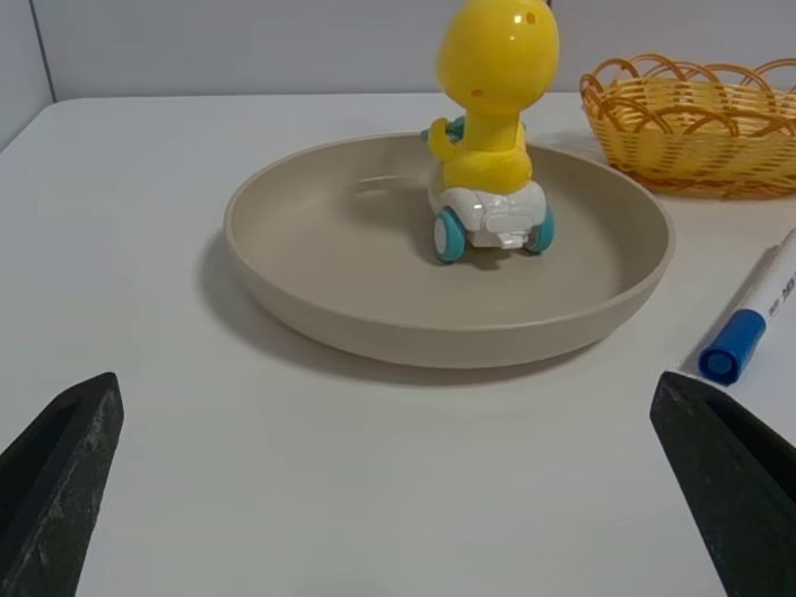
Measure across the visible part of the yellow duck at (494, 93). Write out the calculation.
Real size ≈ 4.3 cm
Endpoints: (442, 86), (537, 99)
Size in the image = √((537 - 442)² + (99 - 86)²) = 96 px
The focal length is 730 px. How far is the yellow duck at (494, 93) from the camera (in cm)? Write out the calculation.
Distance = focal length × real size / size in the image = 730 × 4.3 / 96 = 32.7 cm
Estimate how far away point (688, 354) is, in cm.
31.0
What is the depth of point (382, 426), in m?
0.28
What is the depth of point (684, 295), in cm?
34.8
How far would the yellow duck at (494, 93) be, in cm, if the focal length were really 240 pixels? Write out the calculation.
Distance = focal length × real size / size in the image = 240 × 4.3 / 96 = 10.8 cm
